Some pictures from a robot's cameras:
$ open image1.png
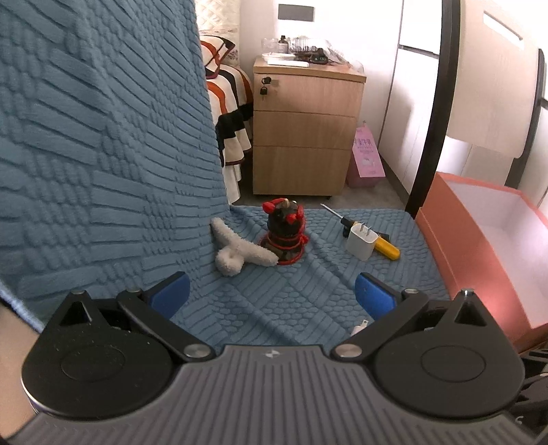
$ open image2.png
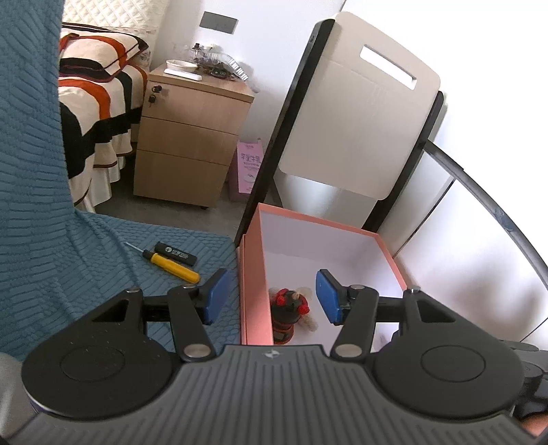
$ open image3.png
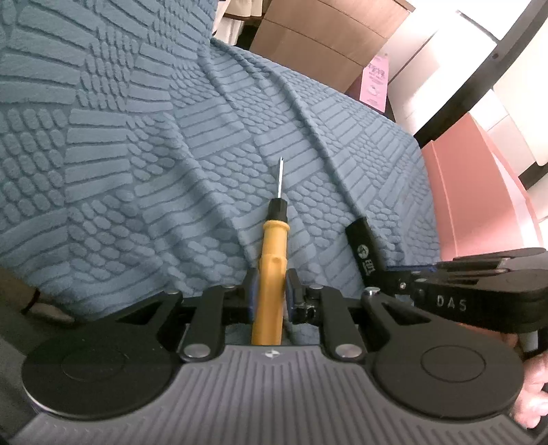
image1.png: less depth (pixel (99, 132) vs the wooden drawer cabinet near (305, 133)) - pixel (99, 132)
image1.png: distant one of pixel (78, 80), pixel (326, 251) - pixel (326, 251)
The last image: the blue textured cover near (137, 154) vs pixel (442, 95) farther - pixel (442, 95)
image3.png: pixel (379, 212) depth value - 26.9 cm
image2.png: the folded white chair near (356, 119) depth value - 49.1 cm
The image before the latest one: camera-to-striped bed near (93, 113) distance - 55.6 cm
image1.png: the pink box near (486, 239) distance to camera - 27.4 cm
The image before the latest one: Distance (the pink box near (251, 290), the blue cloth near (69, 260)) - 36.0 cm
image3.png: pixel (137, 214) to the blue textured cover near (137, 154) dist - 5.5 cm
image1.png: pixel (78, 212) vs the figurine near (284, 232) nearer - pixel (78, 212)
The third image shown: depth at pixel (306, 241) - 22.0 cm
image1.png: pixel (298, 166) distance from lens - 111.5 cm
